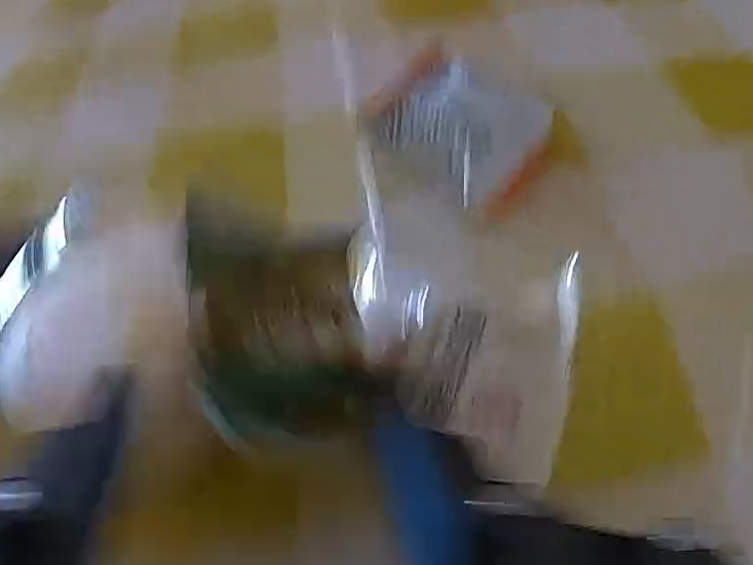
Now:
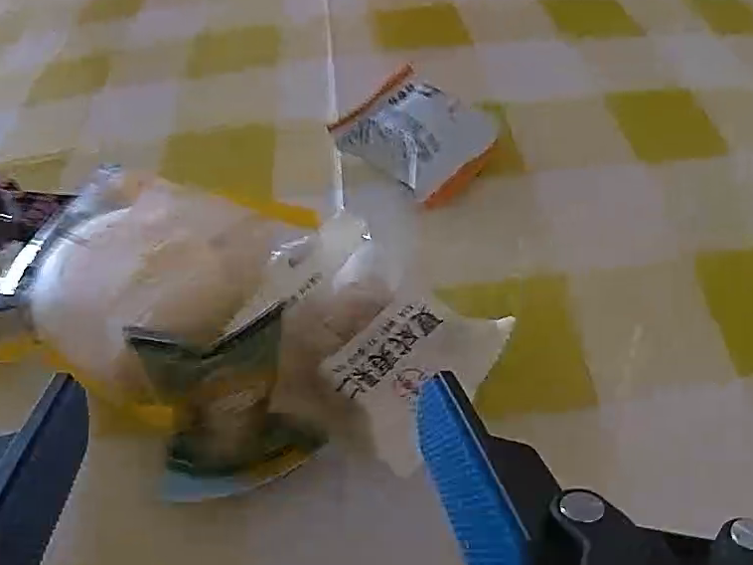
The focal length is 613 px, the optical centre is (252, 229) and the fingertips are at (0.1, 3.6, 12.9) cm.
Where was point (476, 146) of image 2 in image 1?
[534, 132]
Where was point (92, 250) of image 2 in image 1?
[77, 283]
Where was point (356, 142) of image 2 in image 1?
[391, 137]
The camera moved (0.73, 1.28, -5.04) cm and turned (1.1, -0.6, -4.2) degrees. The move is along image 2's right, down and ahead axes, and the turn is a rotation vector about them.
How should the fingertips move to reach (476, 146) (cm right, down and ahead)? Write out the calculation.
Same point in image 1: (534, 132)
Lens distortion: too large to triangulate
Depth by eye ≈ 24.6 cm
Right of the camera ≈ 9.5 cm
Down from the camera ≈ -3.5 cm
From the fingertips = (right, down, depth) - fingertips = (9.5, -3.5, 24.6) - (0.1, 3.6, 12.9) = (9.4, -7.1, 11.7) cm
Between the fingers? no
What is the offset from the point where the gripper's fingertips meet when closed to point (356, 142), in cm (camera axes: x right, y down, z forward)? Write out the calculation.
Same point in image 1: (391, 137)
Lens distortion: small
With the camera's turn undone = (391, 137) rotated by (-1.1, 0.6, 4.2) degrees = (403, 159)
Parallax in x = 403 - 356 = 47 px
Pixels from centre = 403 - 252 = 151 px
Depth = (focal length * move right - pixels from centre * move ahead) / parallax = (613 * 0.73 - 151 * (-5.04)) / 47 = (447.49 - (-761.04)) / 47 = 1208.53 / 47 = 25.7 cm
Right of the camera = (x - centre x) * depth / focal length = (356 - 252) * 25.7 / 613 = 4.4 cm
Down from the camera = (y - centre y) * depth / focal length = (142 - 229) * 25.7 / 613 = -3.6 cm
From the fingertips = (right, down, depth) - fingertips = (4.4, -3.6, 25.7) - (0.1, 3.6, 12.9) = (4.3, -7.2, 12.8) cm
Between the fingers? no
